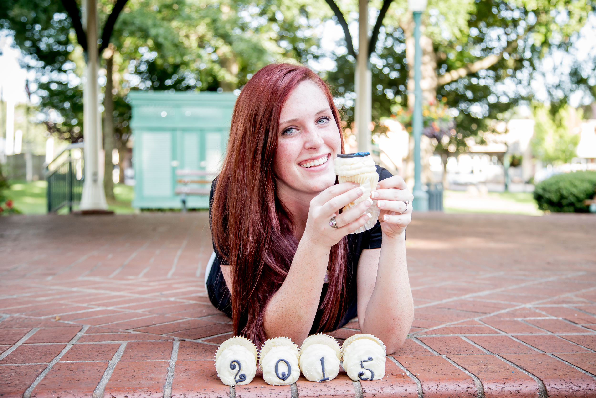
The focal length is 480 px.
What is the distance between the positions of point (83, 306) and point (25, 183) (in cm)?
2230

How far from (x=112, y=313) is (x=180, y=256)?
1.90 meters

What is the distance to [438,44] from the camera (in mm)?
15953

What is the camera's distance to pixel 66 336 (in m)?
2.08

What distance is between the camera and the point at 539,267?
398 cm

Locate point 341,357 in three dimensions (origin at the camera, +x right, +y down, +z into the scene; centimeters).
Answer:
(15, 54, 164)

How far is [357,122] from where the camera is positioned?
28.5 ft

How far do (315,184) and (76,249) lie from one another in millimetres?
3820

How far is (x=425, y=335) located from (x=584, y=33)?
16.3 metres

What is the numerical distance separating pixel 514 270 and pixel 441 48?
13703 millimetres

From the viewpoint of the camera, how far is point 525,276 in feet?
11.7

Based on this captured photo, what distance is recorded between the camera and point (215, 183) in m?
1.96

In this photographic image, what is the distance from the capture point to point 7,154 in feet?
84.0

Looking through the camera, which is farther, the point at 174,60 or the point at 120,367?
the point at 174,60

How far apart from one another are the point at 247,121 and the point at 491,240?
4676 millimetres

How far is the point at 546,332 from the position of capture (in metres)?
2.19

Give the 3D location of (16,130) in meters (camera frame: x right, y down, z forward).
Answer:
(-29.63, -7.25, 50.25)

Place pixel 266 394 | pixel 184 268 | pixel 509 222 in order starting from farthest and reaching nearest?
1. pixel 509 222
2. pixel 184 268
3. pixel 266 394

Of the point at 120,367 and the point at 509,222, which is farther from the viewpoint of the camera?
the point at 509,222

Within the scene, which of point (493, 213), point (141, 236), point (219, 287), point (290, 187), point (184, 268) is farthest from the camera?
point (493, 213)

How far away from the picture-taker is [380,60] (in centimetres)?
1720

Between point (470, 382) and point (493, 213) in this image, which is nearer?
point (470, 382)

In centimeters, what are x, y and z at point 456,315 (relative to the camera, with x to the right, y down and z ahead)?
(82, 60, 246)
